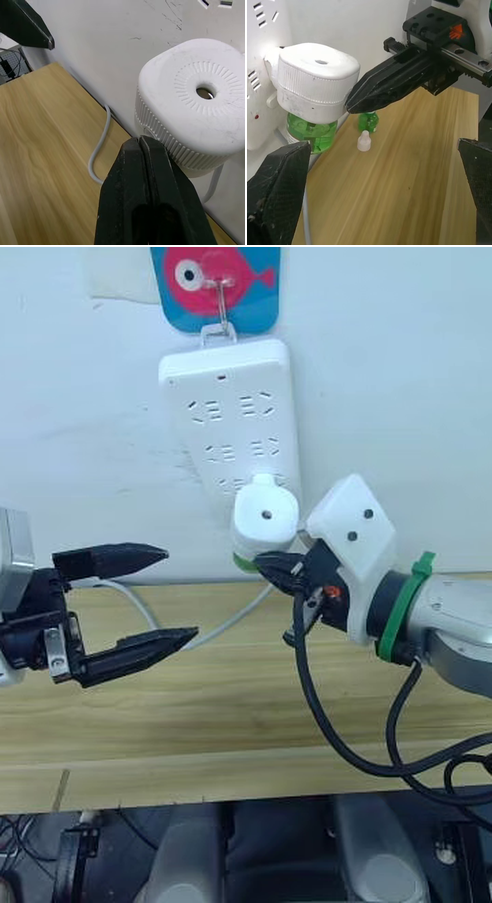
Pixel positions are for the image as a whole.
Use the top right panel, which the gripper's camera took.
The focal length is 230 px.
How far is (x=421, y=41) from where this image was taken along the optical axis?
0.569ft

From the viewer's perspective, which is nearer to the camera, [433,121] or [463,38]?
[463,38]

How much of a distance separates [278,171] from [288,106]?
0.324ft

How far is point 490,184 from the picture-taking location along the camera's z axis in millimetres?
78

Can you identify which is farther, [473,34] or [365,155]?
[365,155]

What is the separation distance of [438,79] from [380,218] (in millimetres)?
250

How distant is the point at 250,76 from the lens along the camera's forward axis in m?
0.169

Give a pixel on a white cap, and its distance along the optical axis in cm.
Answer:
(364, 142), 43.9 cm

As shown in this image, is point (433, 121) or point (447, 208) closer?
point (447, 208)

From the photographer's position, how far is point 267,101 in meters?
0.196

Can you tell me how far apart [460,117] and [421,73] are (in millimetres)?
410

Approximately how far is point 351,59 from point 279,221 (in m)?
0.128

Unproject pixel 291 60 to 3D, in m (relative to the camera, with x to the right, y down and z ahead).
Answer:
(-0.050, -0.039, 0.143)

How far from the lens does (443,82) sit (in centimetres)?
19.2

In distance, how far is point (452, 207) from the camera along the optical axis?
370 mm

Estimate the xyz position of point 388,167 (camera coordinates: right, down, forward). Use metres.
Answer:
(0.036, 0.084, 0.419)

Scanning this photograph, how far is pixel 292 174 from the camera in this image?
78mm

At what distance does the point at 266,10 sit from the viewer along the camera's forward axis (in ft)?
0.529
